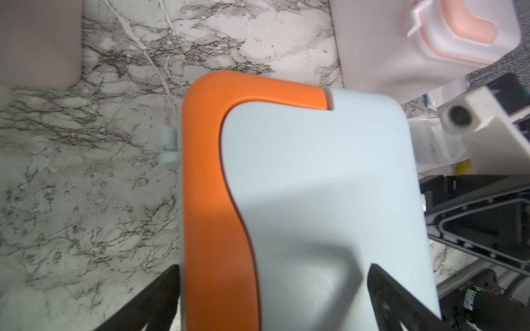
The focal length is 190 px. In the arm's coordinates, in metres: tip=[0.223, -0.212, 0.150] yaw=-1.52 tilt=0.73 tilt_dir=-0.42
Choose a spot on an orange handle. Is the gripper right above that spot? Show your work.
Orange handle: at (212, 186)
Spot straight below the gripper: (270, 273)
Offset right in the picture: about -0.031 m
Offset up in the picture: about 0.041 m
Picture right, in the arm's axes = (cos(yaw), sin(yaw)) = (cos(-1.52), sin(-1.52)) = (0.051, -0.999)
Picture up, in the arm's axes = (-sin(yaw), cos(yaw)) = (0.999, 0.051)
Move = offset right * picture right + offset up * picture up = -0.031 * (0.051, -0.999) + 0.041 * (0.999, 0.051) = (0.039, 0.033) m
Target = tip + move = (0.223, -0.212) + (0.039, 0.033) = (0.262, -0.179) m
Length of the move = sqrt(0.039^2 + 0.033^2) = 0.051 m
Lined up (within 0.02 m)? 0.051 >= 0.02, so no
